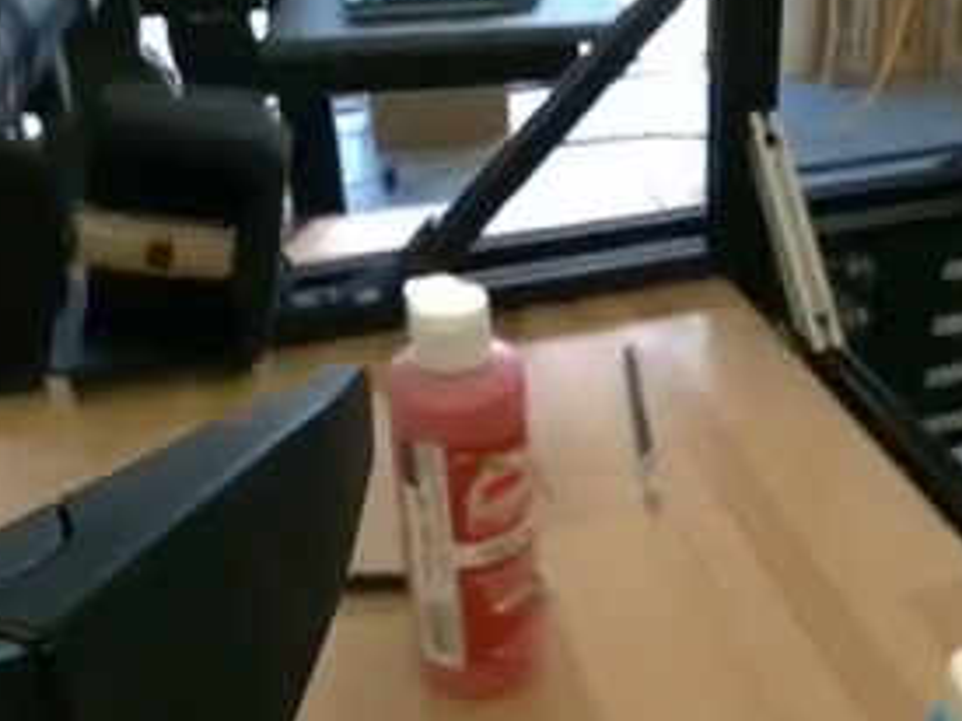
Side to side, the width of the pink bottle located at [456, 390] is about 46 mm.
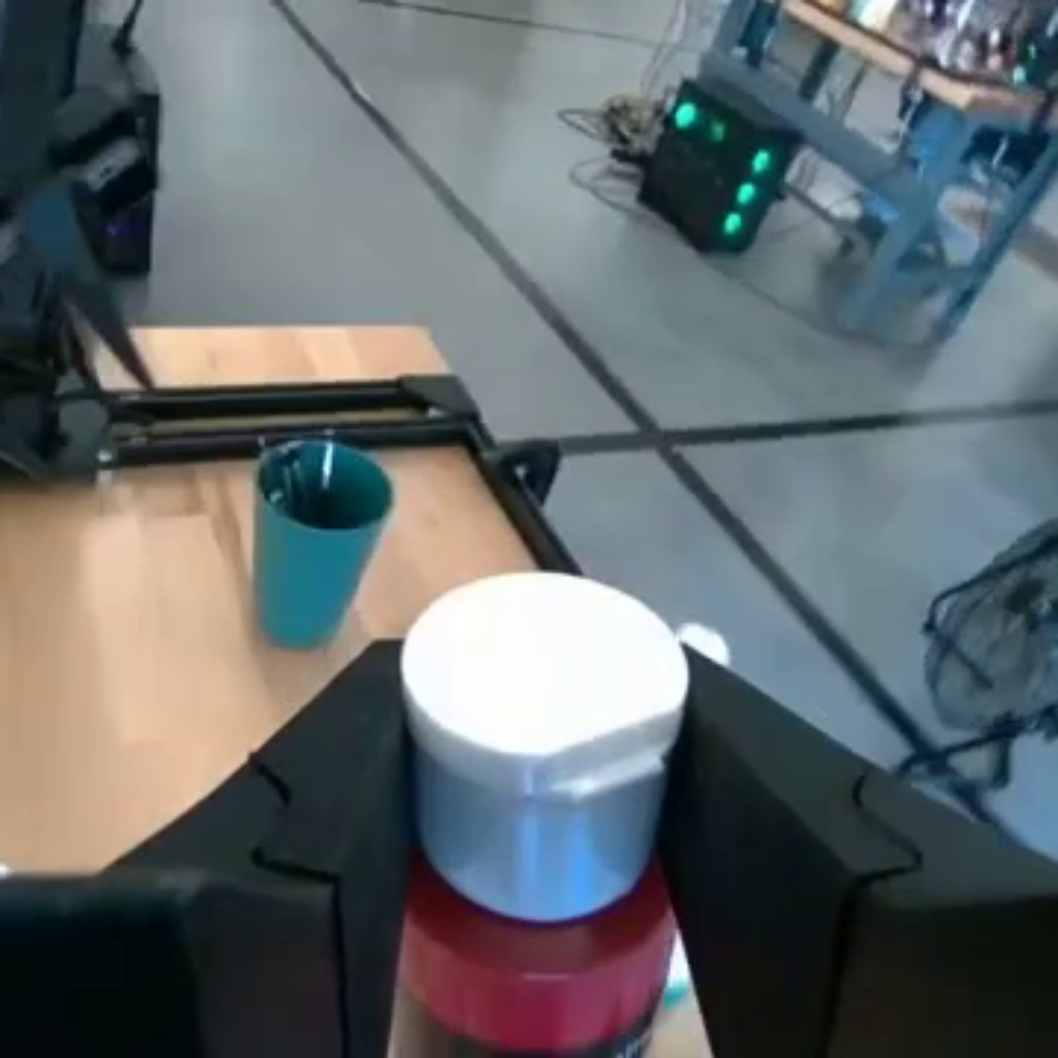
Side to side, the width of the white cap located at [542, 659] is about 27 mm.
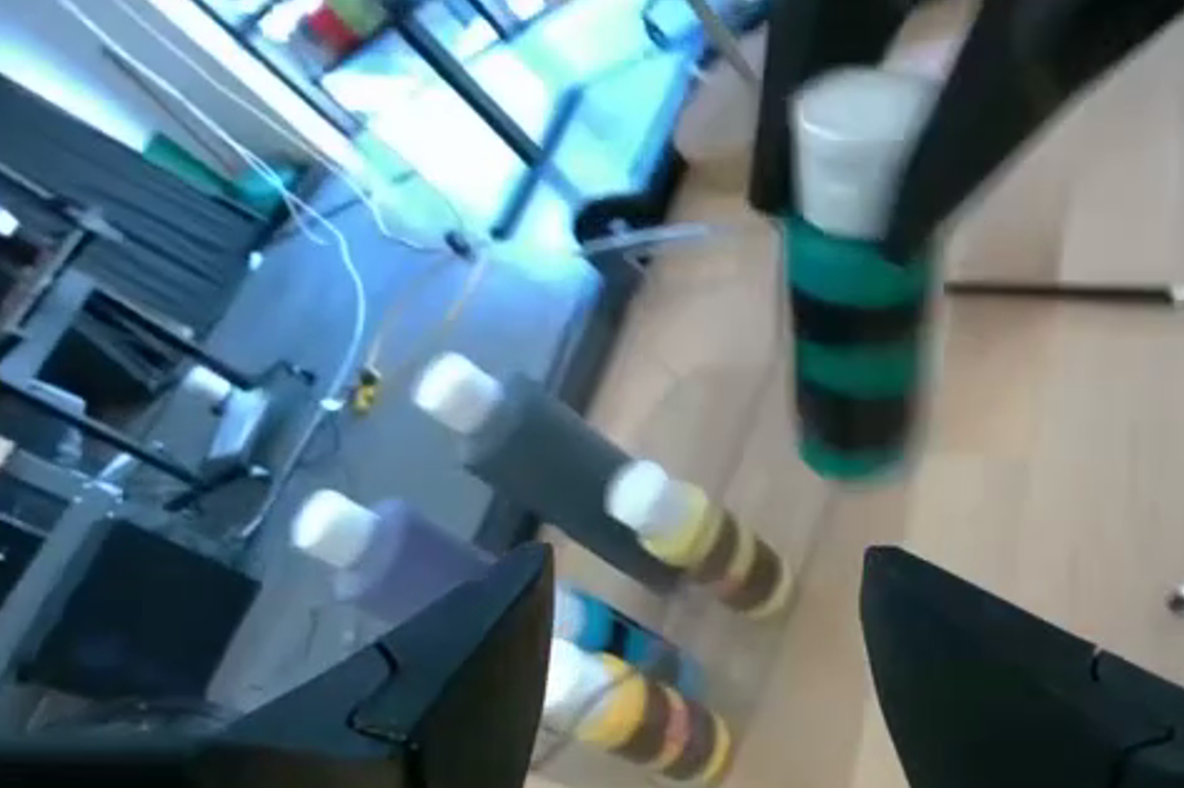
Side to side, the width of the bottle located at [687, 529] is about 30 mm.
